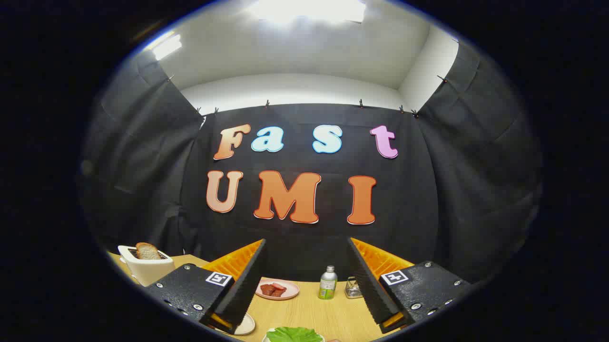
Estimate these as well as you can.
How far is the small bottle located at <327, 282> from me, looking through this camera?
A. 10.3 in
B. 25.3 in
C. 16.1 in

C

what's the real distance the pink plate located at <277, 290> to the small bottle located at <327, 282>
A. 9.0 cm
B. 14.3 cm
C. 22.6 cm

C

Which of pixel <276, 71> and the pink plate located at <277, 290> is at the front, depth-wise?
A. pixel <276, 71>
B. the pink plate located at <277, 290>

B

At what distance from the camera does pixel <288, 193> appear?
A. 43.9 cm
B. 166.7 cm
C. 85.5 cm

C

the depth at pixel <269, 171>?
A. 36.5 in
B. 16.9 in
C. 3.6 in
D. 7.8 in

A

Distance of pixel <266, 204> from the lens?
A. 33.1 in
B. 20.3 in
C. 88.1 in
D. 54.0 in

A

